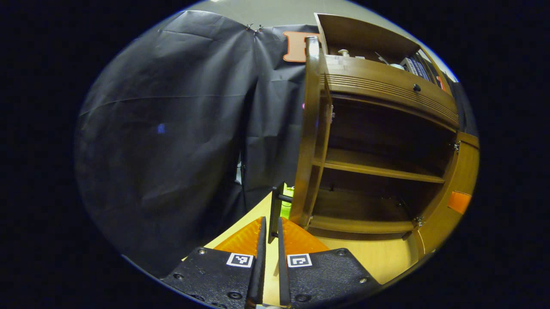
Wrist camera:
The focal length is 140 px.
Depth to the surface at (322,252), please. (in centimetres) About 5.0 cm from the camera.
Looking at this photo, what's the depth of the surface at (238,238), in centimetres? The surface at (238,238) sits about 7.4 cm away.
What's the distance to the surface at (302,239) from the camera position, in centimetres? Looks like 7.4 cm.
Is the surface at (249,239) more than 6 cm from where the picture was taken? yes
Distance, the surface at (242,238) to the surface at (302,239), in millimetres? Around 39 mm, point to point.
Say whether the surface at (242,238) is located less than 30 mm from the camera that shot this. no
